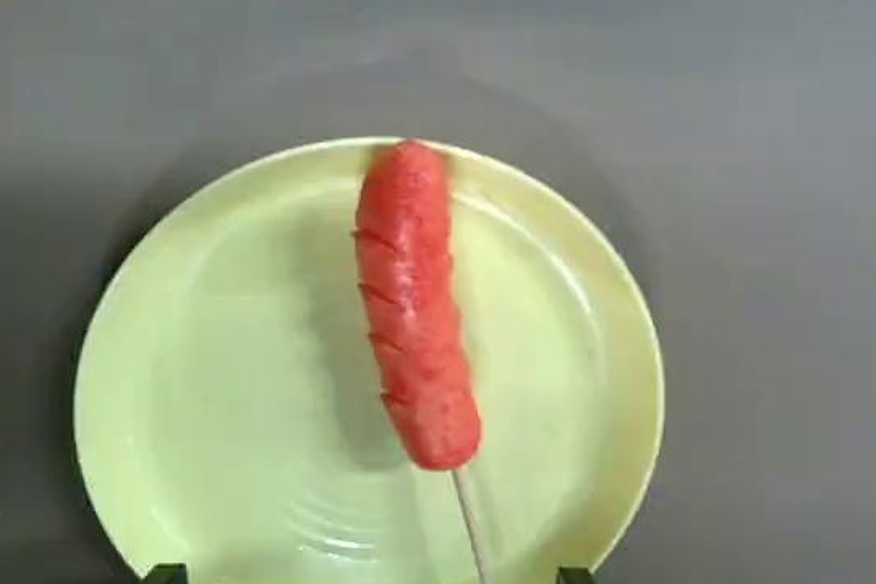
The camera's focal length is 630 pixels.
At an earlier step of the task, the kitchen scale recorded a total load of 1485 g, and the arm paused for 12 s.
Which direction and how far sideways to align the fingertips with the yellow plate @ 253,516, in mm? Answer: 47 mm to the left.
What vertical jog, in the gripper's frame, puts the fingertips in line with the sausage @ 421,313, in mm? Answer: 66 mm up.
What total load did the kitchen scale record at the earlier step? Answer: The kitchen scale recorded a total load of 1485 g.
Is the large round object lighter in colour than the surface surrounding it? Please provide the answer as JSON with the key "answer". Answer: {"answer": "yes"}
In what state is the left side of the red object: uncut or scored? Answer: The left side of the red object is scored with several slanted cuts.
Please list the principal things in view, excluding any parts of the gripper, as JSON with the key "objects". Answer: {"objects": ["red sausage", "thin stick", "yellow-green plate", "grey surface"]}
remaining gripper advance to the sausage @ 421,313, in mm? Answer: 27 mm.
